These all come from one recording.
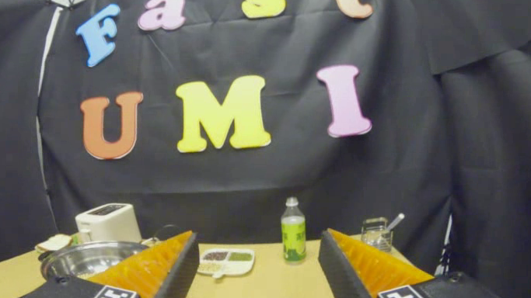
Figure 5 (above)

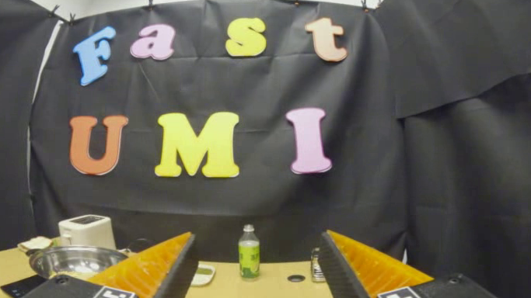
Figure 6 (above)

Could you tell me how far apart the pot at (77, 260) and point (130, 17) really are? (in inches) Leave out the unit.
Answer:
52.7
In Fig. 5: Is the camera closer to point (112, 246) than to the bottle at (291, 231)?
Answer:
yes
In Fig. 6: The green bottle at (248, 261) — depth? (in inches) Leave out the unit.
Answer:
26.3
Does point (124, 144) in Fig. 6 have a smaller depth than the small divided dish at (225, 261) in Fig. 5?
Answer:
no
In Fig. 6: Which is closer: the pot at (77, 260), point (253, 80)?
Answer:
pot at (77, 260)
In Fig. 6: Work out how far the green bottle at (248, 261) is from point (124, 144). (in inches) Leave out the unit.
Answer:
30.4
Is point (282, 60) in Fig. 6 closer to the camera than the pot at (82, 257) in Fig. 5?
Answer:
no
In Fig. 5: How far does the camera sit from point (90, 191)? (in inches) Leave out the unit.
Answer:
35.8
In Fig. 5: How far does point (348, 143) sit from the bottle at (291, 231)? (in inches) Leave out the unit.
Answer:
17.4
